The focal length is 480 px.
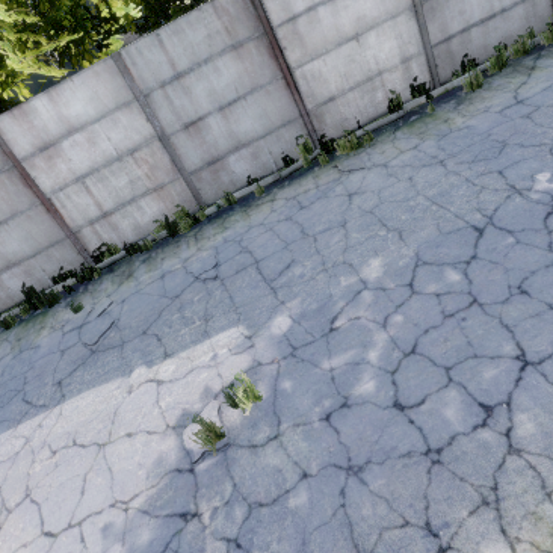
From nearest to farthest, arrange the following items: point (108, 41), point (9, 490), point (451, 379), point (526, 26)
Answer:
1. point (451, 379)
2. point (9, 490)
3. point (526, 26)
4. point (108, 41)

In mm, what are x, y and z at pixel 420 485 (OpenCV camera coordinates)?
(1223, 1769, 4473)

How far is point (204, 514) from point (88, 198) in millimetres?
7309

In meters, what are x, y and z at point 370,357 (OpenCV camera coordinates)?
(1.06, 0.89, 5.73)

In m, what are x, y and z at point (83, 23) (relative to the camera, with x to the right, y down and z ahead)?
(-4.72, -6.20, 10.95)

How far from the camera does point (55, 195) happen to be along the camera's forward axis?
9973 millimetres

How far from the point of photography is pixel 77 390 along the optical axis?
758 cm

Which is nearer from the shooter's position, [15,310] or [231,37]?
[231,37]

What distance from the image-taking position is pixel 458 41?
33.0ft

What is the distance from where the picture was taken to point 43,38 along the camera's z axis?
30.8ft

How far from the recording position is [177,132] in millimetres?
9780

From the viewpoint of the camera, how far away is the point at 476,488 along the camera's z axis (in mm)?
4280

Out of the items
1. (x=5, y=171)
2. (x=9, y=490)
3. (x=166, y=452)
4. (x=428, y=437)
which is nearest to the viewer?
(x=428, y=437)

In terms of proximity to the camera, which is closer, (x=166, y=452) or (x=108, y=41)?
(x=166, y=452)

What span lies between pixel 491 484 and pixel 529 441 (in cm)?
50

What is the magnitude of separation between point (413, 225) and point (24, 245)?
824 centimetres

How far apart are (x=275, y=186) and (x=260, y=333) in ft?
14.1

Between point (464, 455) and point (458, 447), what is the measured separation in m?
0.08

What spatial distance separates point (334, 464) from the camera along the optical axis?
4.94 m

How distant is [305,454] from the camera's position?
203 inches

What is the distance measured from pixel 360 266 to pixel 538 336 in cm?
252

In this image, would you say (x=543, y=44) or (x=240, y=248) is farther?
(x=543, y=44)

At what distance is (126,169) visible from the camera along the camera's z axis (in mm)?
10017
